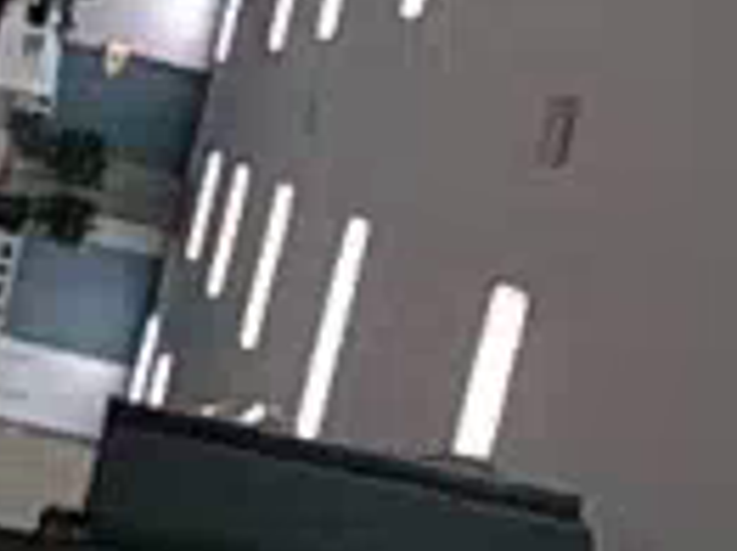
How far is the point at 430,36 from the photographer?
6353 millimetres

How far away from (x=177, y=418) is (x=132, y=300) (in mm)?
11827

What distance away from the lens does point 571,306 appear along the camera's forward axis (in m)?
4.155

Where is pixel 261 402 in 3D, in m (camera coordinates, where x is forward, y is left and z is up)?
(8.228, 0.735, -0.827)

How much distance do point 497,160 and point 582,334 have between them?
120.3 centimetres

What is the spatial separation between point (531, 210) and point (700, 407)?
1427 mm

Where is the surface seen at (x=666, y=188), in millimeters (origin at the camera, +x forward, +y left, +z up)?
(3701, -816, 260)

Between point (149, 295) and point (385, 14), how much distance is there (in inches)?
265.83

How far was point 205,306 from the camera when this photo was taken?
432.47 inches

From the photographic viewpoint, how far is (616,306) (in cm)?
385.3

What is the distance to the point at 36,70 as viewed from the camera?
30.862 ft

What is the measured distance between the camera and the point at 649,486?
348.4 cm

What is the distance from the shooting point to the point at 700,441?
3295 millimetres

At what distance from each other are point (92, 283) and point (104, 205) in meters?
0.901

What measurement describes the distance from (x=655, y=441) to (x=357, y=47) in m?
4.875

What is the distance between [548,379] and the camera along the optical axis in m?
4.198

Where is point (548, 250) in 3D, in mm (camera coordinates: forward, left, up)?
(4398, -583, 99)

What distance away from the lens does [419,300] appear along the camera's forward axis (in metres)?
5.608
